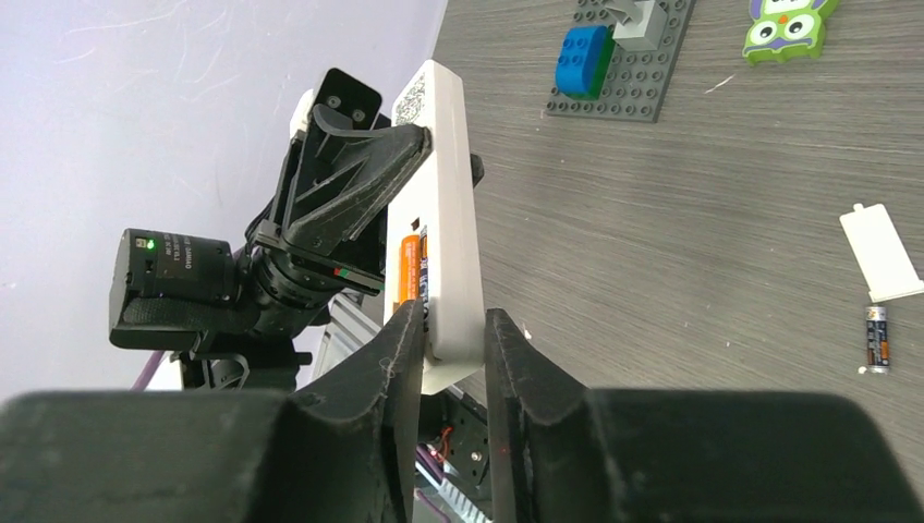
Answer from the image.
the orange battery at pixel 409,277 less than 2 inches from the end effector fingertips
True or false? True.
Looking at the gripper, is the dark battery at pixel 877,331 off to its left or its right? From what I can see, right.
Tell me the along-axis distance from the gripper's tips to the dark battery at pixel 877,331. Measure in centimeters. Roughly 7.3 centimeters.
